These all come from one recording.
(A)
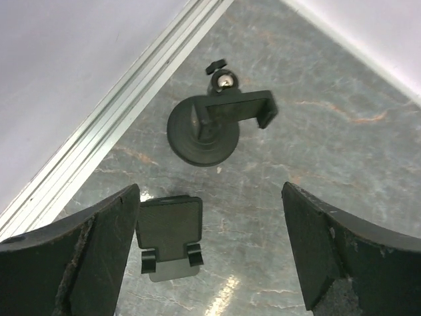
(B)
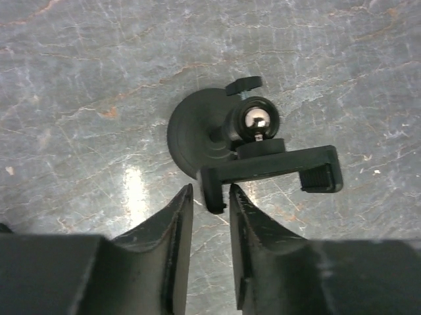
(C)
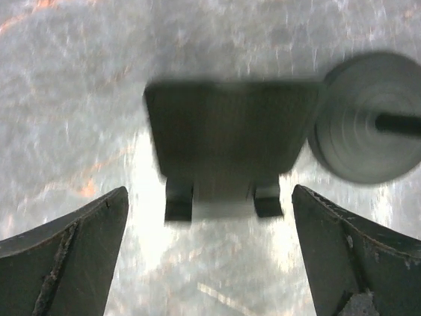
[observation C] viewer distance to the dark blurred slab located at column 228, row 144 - 12.2 cm
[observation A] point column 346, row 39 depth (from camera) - 48.2 cm
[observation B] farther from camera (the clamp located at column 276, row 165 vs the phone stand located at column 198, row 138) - the phone stand
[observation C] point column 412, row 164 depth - 24.9 cm
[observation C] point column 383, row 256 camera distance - 7.1 cm
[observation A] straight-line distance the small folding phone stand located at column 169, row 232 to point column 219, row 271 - 15.1 cm
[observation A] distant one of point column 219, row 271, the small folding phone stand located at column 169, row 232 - point column 219, row 271
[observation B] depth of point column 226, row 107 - 30.0 cm
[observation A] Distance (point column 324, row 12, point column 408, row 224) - 40.7 cm
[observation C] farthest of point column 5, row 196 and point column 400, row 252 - point column 5, row 196
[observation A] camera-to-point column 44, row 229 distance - 8.7 cm
